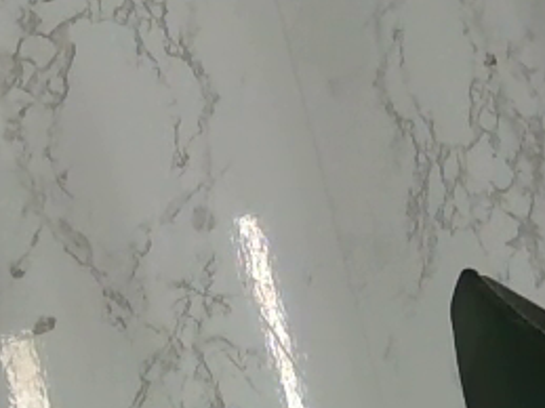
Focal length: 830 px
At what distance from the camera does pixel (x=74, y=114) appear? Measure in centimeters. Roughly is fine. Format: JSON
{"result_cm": 37}

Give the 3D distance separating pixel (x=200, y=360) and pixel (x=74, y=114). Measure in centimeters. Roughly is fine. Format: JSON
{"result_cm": 13}

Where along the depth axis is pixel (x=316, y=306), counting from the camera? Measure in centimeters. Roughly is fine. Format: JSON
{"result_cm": 43}

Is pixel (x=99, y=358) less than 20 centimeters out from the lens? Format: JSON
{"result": false}

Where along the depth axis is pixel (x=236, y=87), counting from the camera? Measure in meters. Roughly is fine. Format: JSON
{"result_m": 0.42}

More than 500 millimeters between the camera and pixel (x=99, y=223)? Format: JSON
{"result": false}

